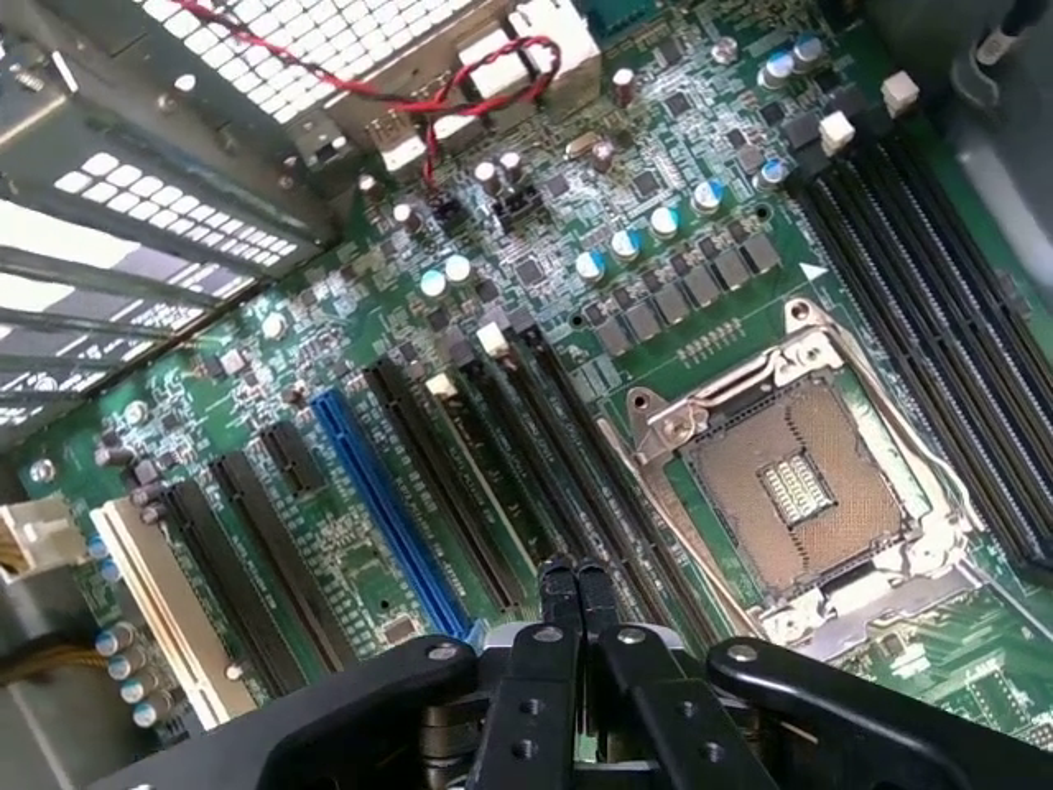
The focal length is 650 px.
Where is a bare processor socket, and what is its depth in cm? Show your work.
Location: (805, 491)
Edges: (737, 365), (876, 617)
Size in the image = sqrt((876 - 737)^2 + (617 - 365)^2) = 288 px
True size ≈ 8.5 cm
Depth = focal length * true size / size in the image = 650 * 8.5 / 288 = 19.2 cm
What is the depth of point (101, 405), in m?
0.225
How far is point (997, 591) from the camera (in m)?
0.194
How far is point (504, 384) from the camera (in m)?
0.209
